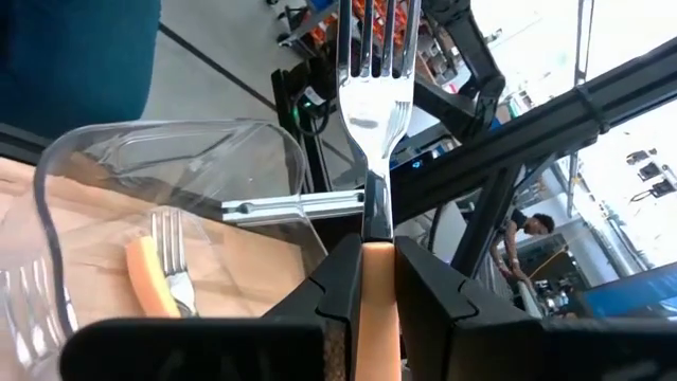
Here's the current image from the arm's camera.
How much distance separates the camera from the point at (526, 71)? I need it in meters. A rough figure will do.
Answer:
Estimated at 3.23 meters.
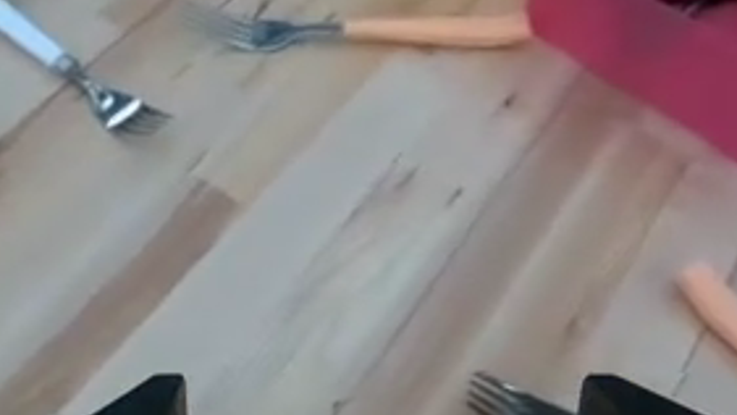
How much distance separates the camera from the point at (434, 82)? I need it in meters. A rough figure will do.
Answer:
Estimated at 0.50 meters.
